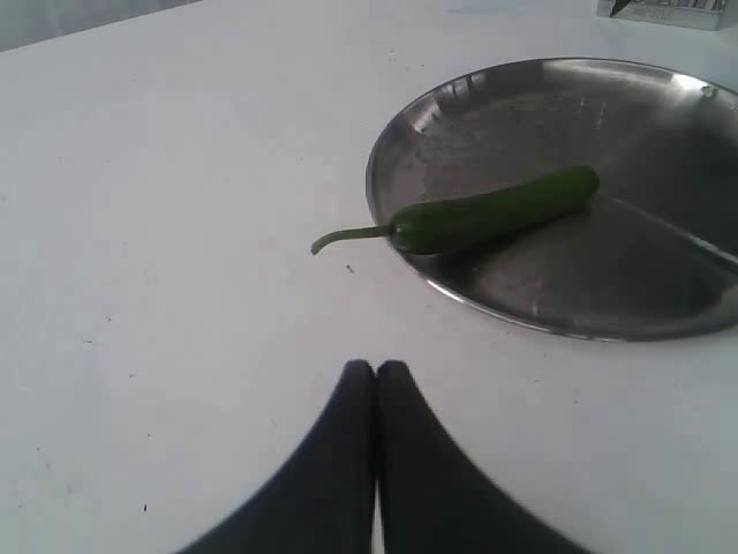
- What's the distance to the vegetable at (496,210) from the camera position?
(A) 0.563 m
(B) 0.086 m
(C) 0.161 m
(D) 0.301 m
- D
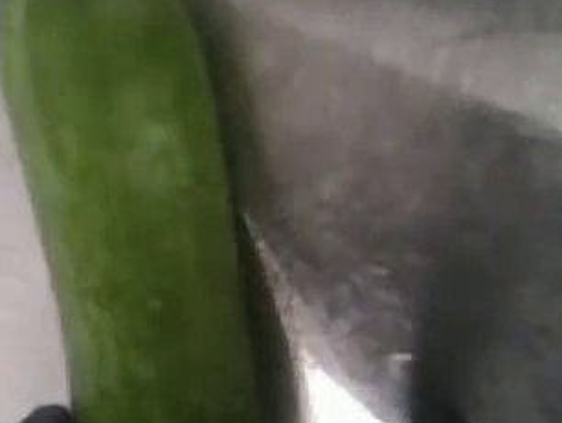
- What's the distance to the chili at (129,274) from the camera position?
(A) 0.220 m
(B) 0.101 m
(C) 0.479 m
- B
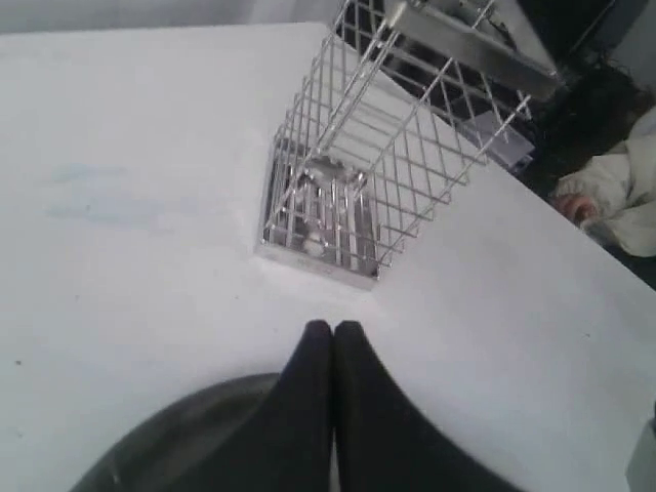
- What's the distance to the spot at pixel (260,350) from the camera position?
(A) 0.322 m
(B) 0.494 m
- A
